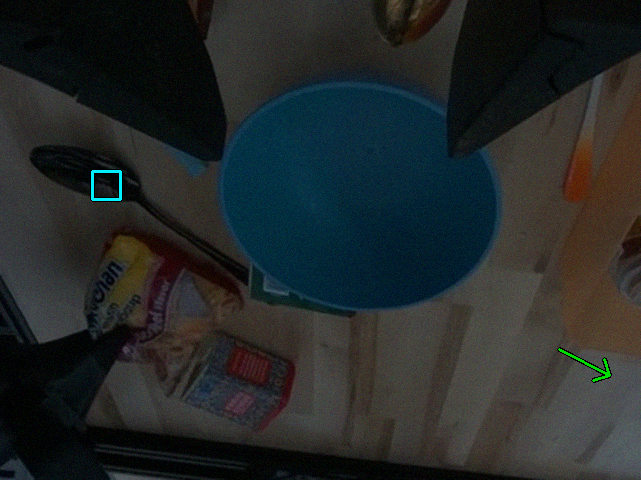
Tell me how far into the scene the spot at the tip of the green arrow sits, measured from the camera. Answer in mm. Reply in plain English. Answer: Maybe 419 millimetres.
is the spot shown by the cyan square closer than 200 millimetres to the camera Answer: Nope.
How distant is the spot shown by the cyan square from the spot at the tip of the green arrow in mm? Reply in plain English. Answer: Around 439 millimetres, point to point.
